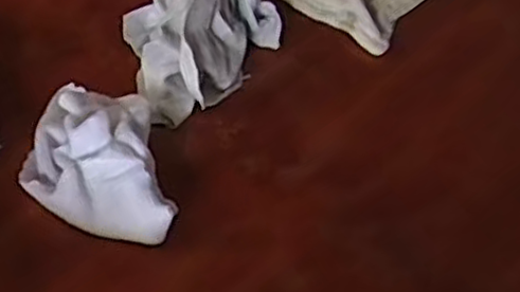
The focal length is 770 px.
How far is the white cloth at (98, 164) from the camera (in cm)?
54.9
